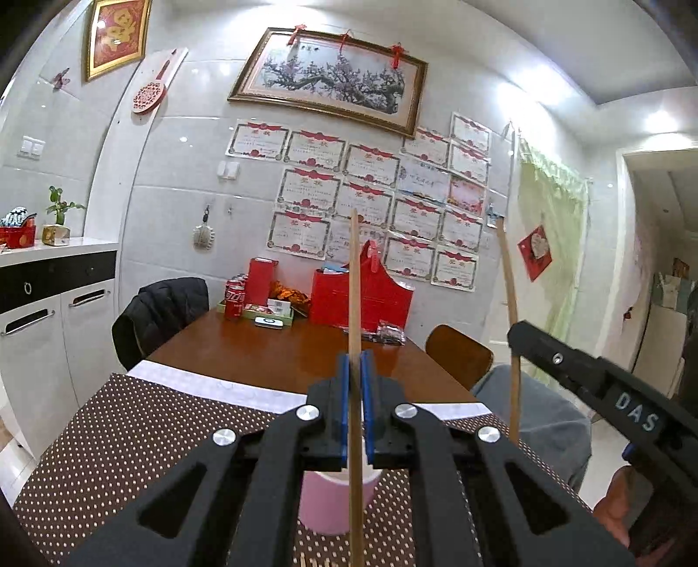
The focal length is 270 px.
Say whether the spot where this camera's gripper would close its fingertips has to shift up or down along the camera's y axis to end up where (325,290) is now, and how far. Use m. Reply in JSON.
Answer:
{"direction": "up", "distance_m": 0.042}

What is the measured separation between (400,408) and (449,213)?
54.31 inches

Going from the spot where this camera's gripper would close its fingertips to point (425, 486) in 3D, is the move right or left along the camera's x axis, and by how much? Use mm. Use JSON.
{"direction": "right", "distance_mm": 18}

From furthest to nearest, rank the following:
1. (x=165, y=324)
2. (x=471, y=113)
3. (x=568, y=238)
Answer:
(x=568, y=238)
(x=471, y=113)
(x=165, y=324)

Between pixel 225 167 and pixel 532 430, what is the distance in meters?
1.499

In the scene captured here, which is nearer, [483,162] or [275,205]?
[275,205]

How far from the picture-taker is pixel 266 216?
1.139 meters

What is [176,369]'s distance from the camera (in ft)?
1.496

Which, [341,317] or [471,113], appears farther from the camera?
[471,113]

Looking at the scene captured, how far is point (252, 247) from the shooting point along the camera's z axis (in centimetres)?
115.3

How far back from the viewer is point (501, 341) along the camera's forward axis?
62.52 inches

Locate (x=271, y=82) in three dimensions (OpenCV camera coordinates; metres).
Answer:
(-0.402, -1.051, 0.995)

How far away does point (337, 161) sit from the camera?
3.765ft

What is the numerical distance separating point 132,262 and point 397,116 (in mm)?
1550

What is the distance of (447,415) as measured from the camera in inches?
20.91

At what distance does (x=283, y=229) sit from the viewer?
1165 mm

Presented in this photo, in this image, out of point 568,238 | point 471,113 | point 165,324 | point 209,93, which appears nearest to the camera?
point 165,324

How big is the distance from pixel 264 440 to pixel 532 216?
200.4 centimetres

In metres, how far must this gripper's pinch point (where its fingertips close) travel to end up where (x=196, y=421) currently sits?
0.365

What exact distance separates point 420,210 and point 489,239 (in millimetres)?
463

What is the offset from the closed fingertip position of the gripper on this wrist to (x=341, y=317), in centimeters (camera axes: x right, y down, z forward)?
(-3.9, 6.7, 95.2)

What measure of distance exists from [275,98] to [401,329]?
1244mm

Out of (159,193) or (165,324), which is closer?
(165,324)

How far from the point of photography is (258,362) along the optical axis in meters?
0.611

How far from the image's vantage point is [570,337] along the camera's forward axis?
5.467 ft

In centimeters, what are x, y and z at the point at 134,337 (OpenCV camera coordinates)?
(-57.1, 11.9, 52.8)

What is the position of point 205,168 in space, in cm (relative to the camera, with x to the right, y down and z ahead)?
(-69.4, -58.9, 104.0)
